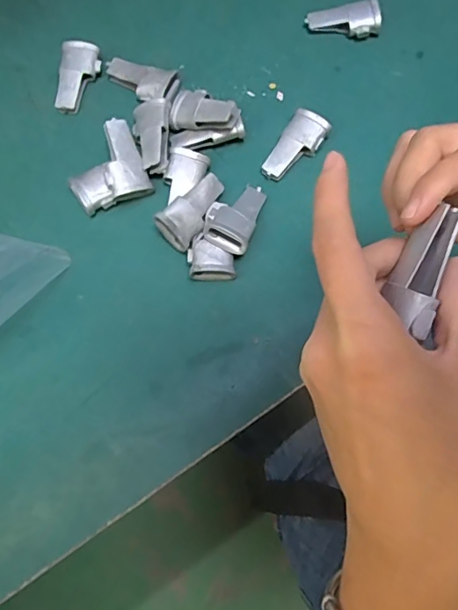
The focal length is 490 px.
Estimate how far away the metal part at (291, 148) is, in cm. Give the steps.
Opposite edges: (317, 113), (274, 180)
Physical size ≈ 6.7 cm
Size in pixels = √((317 − 274)² + (180 − 113)²) = 80 px
Distance from the camera = focal length × physical size ÷ size in pixels = 490 × 6.7 ÷ 80 = 41.0 cm
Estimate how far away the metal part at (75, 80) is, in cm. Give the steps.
Opposite edges: (84, 41), (74, 113)
Physical size ≈ 6.5 cm
Size in pixels = √((84 − 74)² + (113 − 41)²) = 73 px
Distance from the camera = focal length × physical size ÷ size in pixels = 490 × 6.5 ÷ 73 = 43.6 cm
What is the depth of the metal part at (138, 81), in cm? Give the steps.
Opposite edges: (106, 63), (176, 79)
Physical size ≈ 6.4 cm
Size in pixels = √((176 − 106)² + (79 − 63)²) = 72 px
Distance from the camera = focal length × physical size ÷ size in pixels = 490 × 6.4 ÷ 72 = 43.6 cm
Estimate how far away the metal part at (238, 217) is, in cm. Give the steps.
Opposite edges: (250, 185), (225, 251)
Physical size ≈ 5.6 cm
Size in pixels = √((250 − 225)² + (251 − 185)²) = 71 px
Distance from the camera = focal length × physical size ÷ size in pixels = 490 × 5.6 ÷ 71 = 38.6 cm
